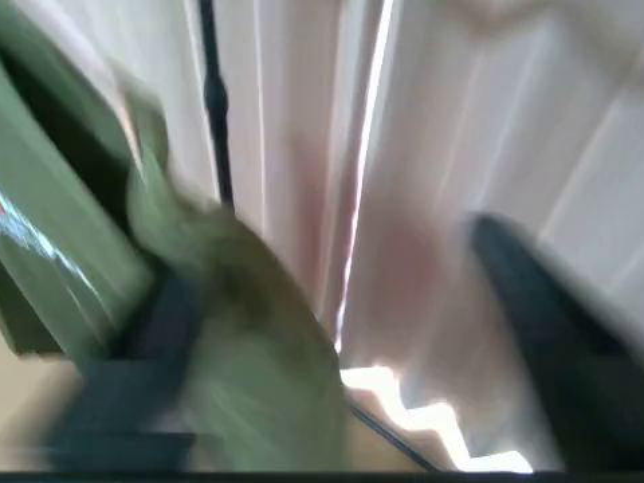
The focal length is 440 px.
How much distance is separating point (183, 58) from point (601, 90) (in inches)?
25.48

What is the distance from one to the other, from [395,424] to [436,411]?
0.352 ft

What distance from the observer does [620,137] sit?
1.500 ft

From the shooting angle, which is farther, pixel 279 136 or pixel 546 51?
pixel 279 136

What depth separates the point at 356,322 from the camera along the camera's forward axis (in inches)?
40.37

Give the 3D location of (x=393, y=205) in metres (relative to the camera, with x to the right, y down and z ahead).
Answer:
(0.118, -0.059, 0.717)

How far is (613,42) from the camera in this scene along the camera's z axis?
404 mm

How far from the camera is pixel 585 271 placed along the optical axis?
1.927 feet

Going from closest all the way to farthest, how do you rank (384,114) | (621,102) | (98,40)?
(621,102) < (384,114) < (98,40)

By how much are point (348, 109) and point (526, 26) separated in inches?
10.43

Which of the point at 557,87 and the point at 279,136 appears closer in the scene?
the point at 557,87

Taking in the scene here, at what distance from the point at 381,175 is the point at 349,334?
0.51m

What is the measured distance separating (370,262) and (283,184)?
0.23 metres

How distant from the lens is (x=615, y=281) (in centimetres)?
57.0

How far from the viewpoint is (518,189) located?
56.7cm

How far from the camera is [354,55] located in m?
0.57

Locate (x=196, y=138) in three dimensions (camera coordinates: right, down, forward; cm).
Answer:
(-26.6, -21.8, 92.0)

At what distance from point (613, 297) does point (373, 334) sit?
1.721 feet

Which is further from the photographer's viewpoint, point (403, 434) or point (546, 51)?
point (403, 434)

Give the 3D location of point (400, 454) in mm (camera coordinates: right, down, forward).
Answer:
(186, 502, 1024)

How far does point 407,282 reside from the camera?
824mm

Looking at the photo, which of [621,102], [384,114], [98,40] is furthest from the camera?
[98,40]

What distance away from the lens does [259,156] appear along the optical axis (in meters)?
0.84
